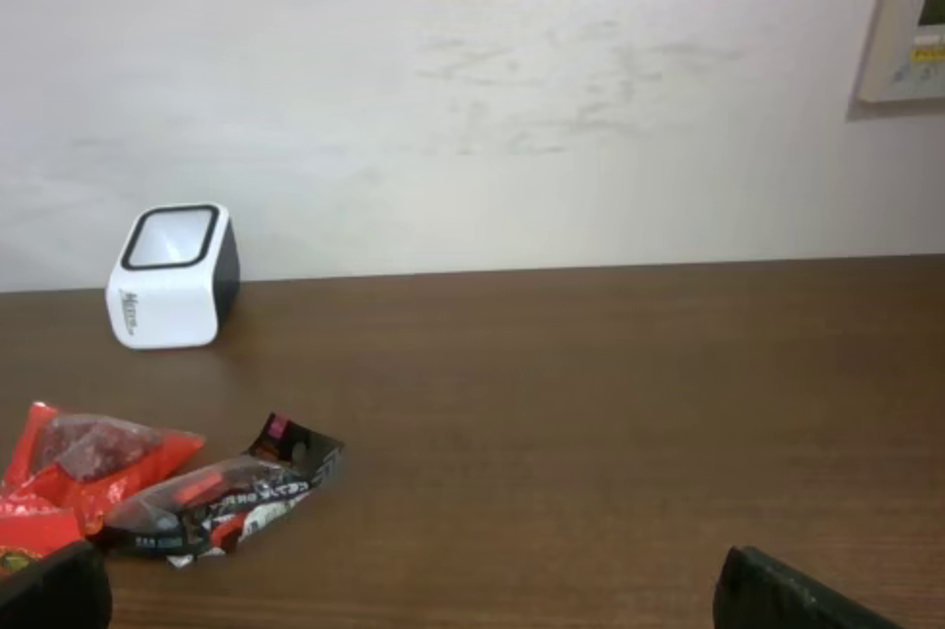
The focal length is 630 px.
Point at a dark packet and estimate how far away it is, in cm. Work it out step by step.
Pixel: (184, 521)
Opposite edges: (131, 554), (327, 438)
Apparent size = √((327 − 131)² + (554 − 438)²) = 228 px
Real size ≈ 11.8 cm
Depth = focal length × real size / apparent size = 630 × 11.8 / 228 = 32.6 cm
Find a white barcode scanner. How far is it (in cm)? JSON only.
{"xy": [171, 293], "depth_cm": 50.4}
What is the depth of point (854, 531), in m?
0.306
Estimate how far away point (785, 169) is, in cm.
55.3
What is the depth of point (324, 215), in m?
0.609
